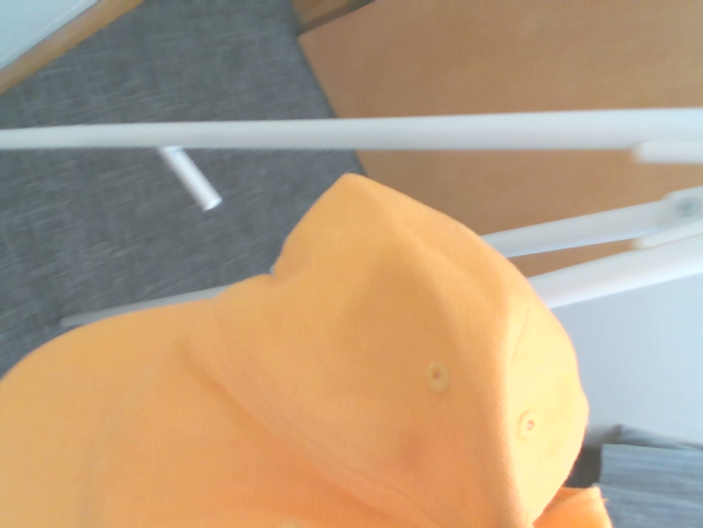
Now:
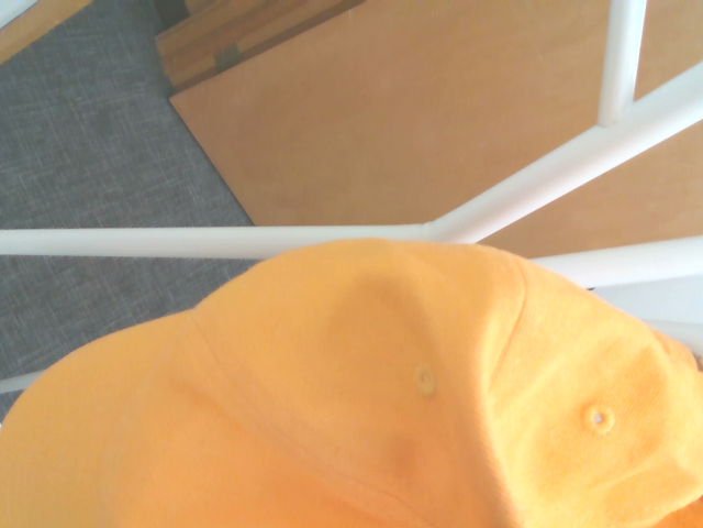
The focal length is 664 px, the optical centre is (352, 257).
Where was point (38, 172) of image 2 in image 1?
[174, 103]
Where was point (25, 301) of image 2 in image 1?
[156, 230]
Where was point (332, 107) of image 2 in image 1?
[467, 54]
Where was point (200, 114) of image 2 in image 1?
[326, 57]
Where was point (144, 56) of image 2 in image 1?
out of view
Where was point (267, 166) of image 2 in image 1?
[389, 114]
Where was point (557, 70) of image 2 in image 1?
out of view
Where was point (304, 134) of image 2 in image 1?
[433, 82]
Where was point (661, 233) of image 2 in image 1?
out of view
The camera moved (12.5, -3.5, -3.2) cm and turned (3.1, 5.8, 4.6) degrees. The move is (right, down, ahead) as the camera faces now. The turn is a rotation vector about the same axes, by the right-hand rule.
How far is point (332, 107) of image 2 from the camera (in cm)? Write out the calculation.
Match in image 1: (467, 54)
Lens distortion: small
With the camera's turn undone = (467, 54) rotated by (-3.1, -5.8, -4.6) degrees = (383, 89)
Parallax in x = 383 - 332 = 51 px
Pixels from centre = 383 - 352 = 31 px
Depth = (focal length * move right - pixels from centre * move ahead) / parallax = (664 * 12.5 - 31 * (-3.2)) / 51 = (8300 - (-99.2)) / 51 = 8399.2 / 51 = 164.7 cm
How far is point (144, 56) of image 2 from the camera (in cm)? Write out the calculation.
Match in image 1: out of view, so can't triangulate
Depth by eye ≈ 178.2 cm
